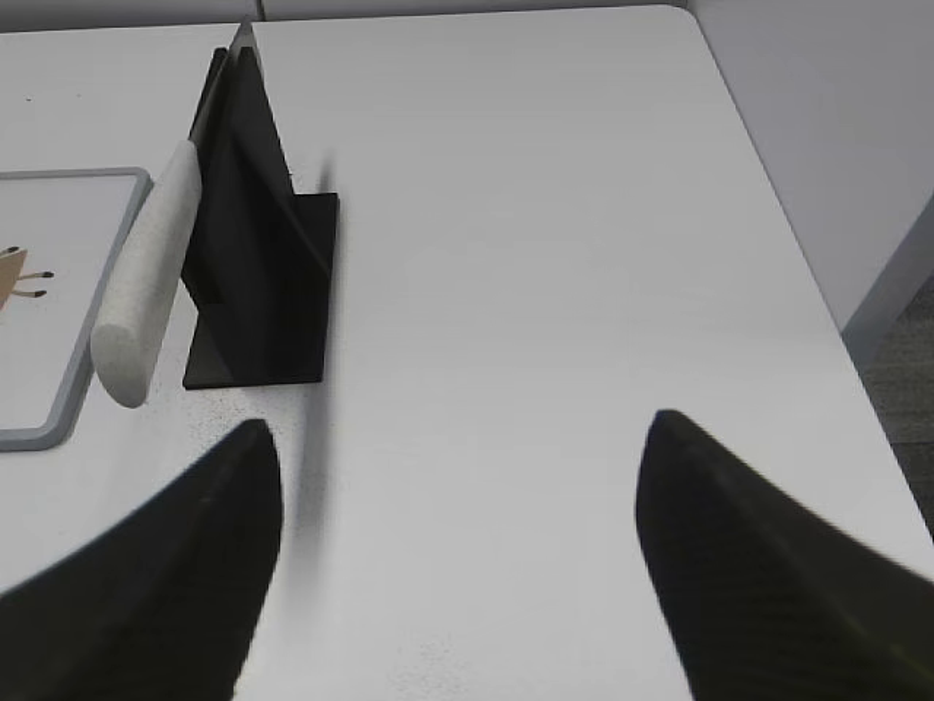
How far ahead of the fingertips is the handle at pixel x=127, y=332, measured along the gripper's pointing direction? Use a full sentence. Counting only the direction the gripper points, the handle at pixel x=127, y=332 is ahead of the jaw tips by 5.1 in.
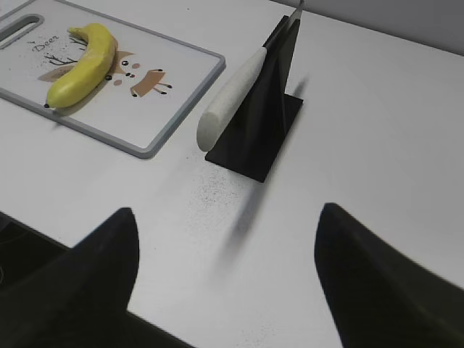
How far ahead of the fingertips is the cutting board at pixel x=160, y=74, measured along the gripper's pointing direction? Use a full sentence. Counting only the direction the gripper points, the cutting board at pixel x=160, y=74 is ahead of the jaw tips by 16.5 in.
